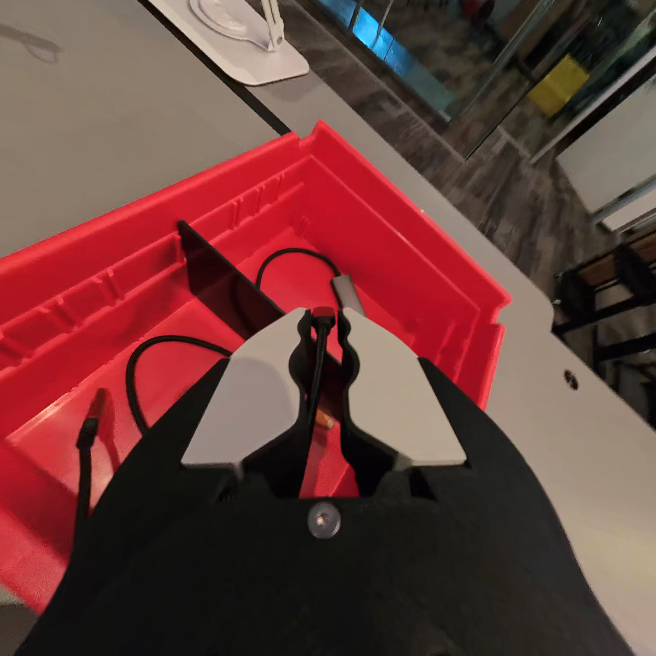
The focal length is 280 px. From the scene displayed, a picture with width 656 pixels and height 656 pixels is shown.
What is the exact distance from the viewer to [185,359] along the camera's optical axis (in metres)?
0.206

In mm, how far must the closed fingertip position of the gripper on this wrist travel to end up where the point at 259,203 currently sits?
121

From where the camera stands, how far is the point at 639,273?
166.8cm

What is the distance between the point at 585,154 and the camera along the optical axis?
3.138 meters

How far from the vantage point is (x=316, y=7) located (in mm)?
2363

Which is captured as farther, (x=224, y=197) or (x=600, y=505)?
(x=600, y=505)

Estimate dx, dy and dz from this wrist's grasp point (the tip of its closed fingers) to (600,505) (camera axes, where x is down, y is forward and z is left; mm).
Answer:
(247, 227, -370)

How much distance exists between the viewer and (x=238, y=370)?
9.0 cm

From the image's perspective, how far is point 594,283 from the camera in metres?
2.063

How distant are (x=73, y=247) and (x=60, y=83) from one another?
27.4cm

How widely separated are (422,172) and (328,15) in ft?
5.692

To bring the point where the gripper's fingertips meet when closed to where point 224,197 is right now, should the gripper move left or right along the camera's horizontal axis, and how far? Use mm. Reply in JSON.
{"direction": "left", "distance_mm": 64}

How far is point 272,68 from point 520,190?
299.9 cm

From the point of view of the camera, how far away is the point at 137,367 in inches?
7.52

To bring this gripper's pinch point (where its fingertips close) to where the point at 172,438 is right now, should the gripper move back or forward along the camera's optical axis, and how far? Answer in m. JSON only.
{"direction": "back", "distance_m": 0.076}

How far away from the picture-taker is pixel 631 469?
43.2 cm

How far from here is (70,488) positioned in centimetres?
15.6

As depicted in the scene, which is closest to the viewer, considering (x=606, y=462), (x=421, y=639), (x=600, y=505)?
(x=421, y=639)

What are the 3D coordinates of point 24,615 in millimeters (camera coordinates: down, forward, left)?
(140, 134, 148)

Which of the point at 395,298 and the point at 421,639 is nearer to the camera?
the point at 421,639

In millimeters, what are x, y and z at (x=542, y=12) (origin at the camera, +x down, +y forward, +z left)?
(-2118, 1846, -1435)

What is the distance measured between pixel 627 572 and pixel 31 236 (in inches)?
28.08

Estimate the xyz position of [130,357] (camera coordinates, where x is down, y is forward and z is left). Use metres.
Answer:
(0.020, 0.192, 0.138)

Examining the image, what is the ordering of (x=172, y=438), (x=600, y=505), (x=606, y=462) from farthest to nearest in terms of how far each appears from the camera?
(x=606, y=462) > (x=600, y=505) > (x=172, y=438)

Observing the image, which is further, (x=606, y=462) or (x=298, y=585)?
(x=606, y=462)

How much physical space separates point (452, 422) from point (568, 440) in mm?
472

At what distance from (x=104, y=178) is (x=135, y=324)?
150 mm
